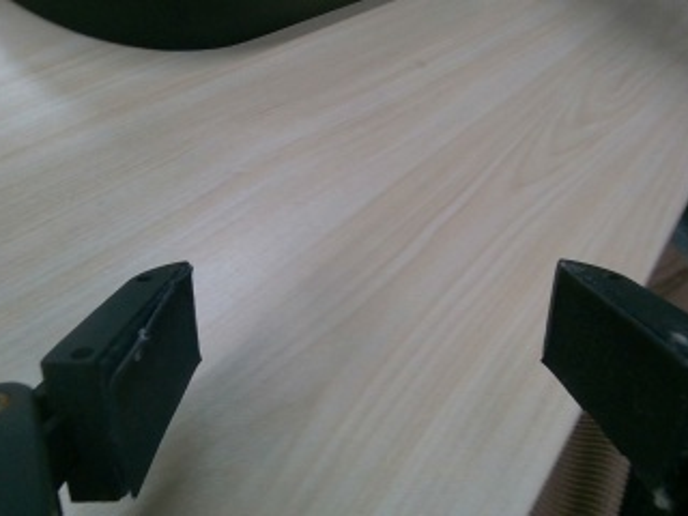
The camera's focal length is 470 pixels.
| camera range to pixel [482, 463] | 15.0 centimetres |
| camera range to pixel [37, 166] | 14.7 centimetres |
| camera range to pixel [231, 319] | 14.5 centimetres |
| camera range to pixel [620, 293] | 8.2 centimetres |
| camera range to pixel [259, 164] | 17.8 centimetres |
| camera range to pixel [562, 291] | 9.2 centimetres |
